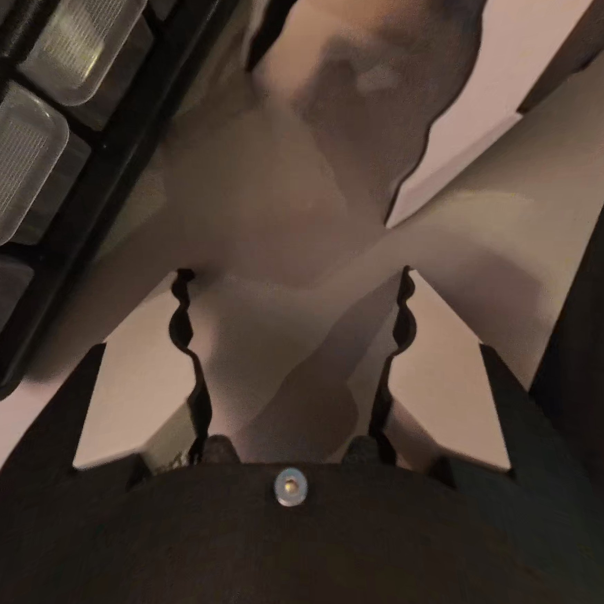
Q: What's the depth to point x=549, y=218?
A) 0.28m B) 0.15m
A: B) 0.15m
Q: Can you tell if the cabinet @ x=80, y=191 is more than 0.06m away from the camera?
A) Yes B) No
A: A) Yes
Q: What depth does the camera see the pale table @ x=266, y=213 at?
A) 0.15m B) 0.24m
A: A) 0.15m
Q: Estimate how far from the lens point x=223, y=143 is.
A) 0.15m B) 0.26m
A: A) 0.15m
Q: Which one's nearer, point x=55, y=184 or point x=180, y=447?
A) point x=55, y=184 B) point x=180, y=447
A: B) point x=180, y=447
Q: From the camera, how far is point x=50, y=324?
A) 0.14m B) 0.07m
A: A) 0.14m
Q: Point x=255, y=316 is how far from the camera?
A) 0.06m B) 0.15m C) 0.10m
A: B) 0.15m
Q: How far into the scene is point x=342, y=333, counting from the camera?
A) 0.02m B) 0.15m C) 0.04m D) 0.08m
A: B) 0.15m
